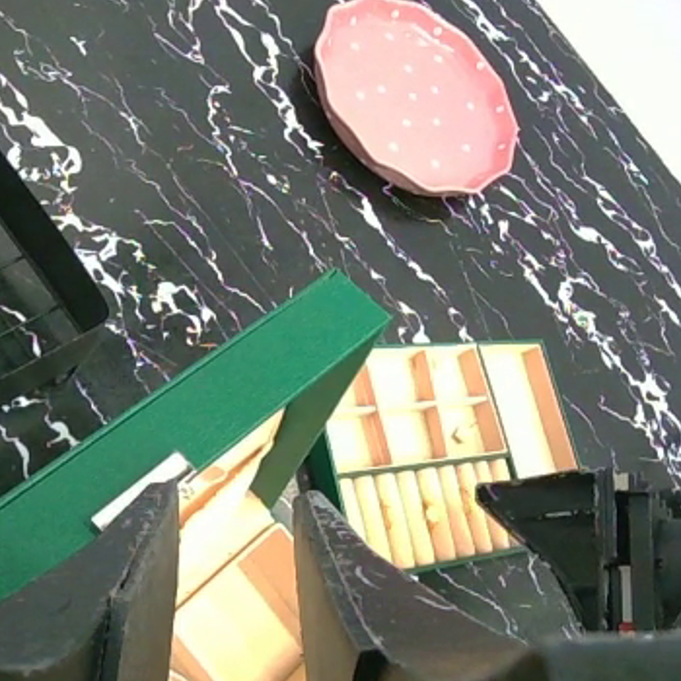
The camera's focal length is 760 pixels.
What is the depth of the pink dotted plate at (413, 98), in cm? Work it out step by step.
Real span: about 19.4 cm
Edge pixels: (340, 3), (482, 189)
Span in the image = sqrt((482 - 340)^2 + (189 - 3)^2) = 234 px
Distance = focal length * real span / span in the image = 760 * 19.4 / 234 = 63.0 cm
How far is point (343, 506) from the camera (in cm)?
47.0
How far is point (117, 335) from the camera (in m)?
0.47
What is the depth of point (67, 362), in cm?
41.5
